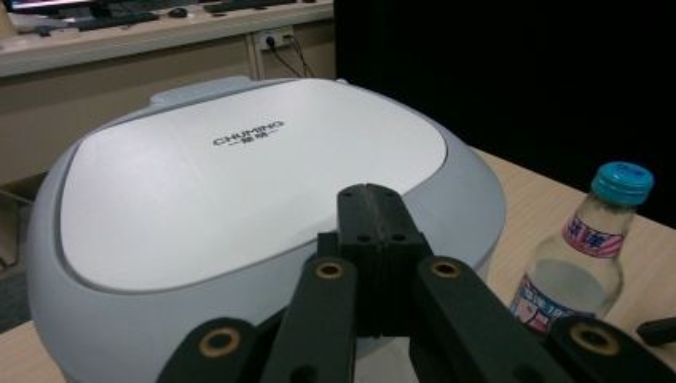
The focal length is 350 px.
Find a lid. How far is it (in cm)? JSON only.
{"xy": [622, 181], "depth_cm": 20.9}
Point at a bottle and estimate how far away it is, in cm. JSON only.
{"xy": [571, 284], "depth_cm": 24.7}
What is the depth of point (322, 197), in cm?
11.8
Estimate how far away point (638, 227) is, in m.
0.468
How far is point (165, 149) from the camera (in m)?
0.167
